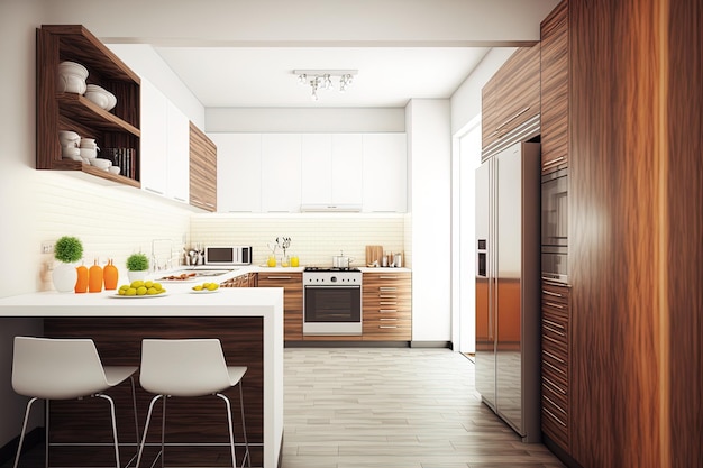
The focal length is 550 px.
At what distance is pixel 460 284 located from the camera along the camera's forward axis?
628cm

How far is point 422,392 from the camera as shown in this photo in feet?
15.0

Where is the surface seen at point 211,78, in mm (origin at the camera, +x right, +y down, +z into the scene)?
(-1449, -1618, 5711)

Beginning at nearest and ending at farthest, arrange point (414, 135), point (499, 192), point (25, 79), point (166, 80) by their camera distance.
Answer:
point (25, 79) → point (499, 192) → point (166, 80) → point (414, 135)

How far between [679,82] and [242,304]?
2114 millimetres

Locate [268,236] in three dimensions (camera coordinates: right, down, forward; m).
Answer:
(-1.07, 0.03, 7.14)

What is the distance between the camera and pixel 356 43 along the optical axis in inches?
140

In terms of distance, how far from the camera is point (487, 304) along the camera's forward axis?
13.3ft

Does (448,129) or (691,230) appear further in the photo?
(448,129)

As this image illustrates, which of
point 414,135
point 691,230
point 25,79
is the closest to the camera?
point 691,230

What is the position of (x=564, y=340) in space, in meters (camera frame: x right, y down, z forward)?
(1.18, 0.59, 3.06)

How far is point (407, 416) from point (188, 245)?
13.4 feet

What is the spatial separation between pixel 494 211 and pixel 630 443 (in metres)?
1.84

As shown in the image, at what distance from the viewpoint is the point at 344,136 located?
677cm

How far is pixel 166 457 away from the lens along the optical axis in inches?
123

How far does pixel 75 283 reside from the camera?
3354mm

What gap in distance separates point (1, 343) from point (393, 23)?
2953 millimetres

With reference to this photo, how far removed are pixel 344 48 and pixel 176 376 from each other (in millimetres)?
3330

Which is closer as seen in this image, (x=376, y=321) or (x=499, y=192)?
(x=499, y=192)

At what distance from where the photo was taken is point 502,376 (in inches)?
148

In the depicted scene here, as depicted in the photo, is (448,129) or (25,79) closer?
(25,79)

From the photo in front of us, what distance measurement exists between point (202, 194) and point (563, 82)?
13.3ft

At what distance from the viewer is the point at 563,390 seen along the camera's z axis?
3070mm
